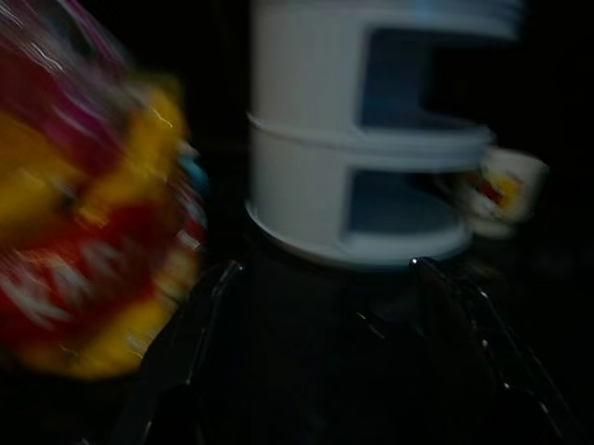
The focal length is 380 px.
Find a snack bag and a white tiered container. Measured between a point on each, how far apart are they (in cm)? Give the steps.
Snack bag: at (83, 232), depth ~ 19.2 cm
White tiered container: at (371, 148), depth ~ 30.4 cm
Gap across the image ~ 17.9 cm
Depth gap = 30.4 - 19.2 = 11.2 cm
Total distance = sqrt(gap across the image**2 + depth gap**2) = sqrt(17.9**2 + 11.2**2) = 21.1 cm
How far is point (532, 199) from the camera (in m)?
0.412
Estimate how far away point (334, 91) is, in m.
0.295
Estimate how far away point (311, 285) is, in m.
0.348
